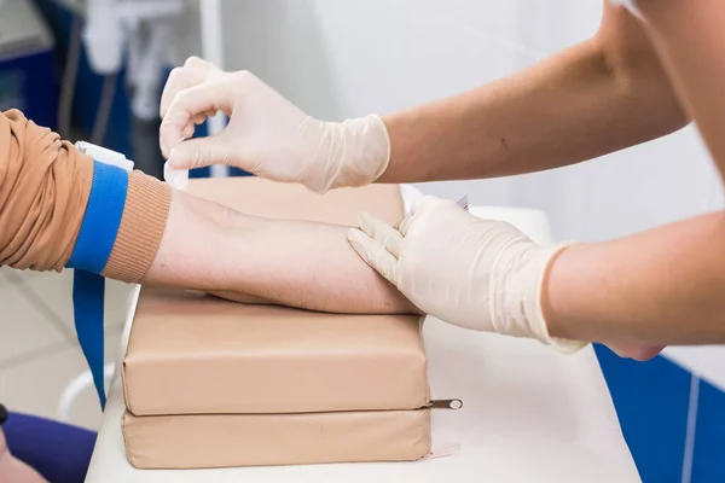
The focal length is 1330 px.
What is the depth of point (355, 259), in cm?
116.1
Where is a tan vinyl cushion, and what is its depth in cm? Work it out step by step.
Position in the image: (276, 438)
Opposite edges: (126, 443), (428, 434)
Apparent span = sqrt((428 - 126)^2 + (443 - 434)^2) = 302 px
Actual span: about 24.0 cm
Distance from the camera = focal length * actual span / apparent span = 1330 * 24.0 / 302 = 105.7 cm
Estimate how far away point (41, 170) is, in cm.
107.6
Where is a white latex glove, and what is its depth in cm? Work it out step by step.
Position in the image: (462, 267)
Opposite edges: (360, 221), (583, 344)
Apparent span = sqrt((583 - 360)^2 + (344 - 221)^2) = 255 px
Actual span: about 20.4 cm
Distance from the camera = focal length * actual span / apparent span = 1330 * 20.4 / 255 = 106.4 cm
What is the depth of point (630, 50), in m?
1.15
